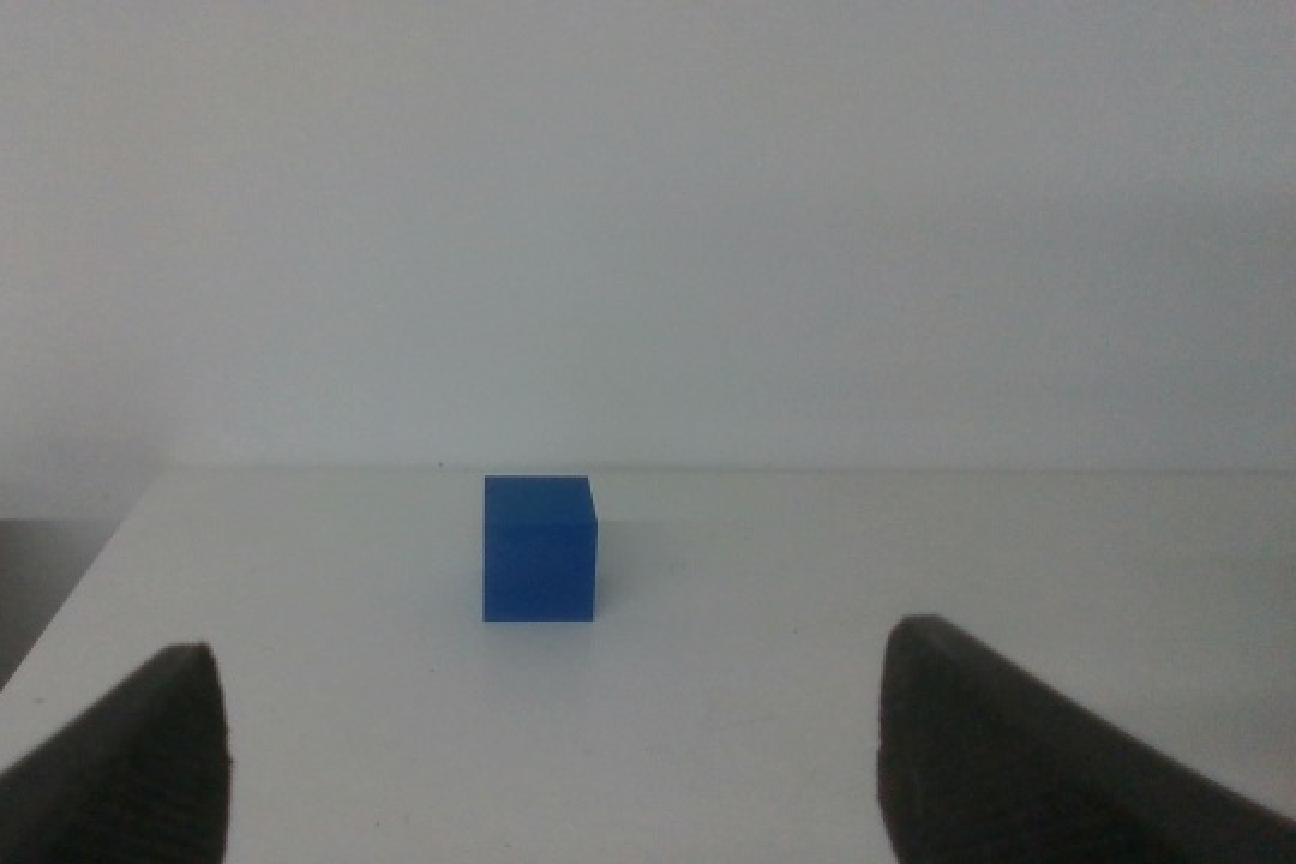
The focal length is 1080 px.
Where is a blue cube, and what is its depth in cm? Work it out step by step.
Pixel: (541, 550)
Edge pixels: (540, 476), (540, 620)
Span in pixels = 620 − 476 = 144 px
True span ≈ 7.0 cm
Depth = focal length × true span ÷ span in pixels = 1080 × 7.0 ÷ 144 = 52.5 cm
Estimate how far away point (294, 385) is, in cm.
63.5
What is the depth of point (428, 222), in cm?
59.6
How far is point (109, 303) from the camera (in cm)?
61.5
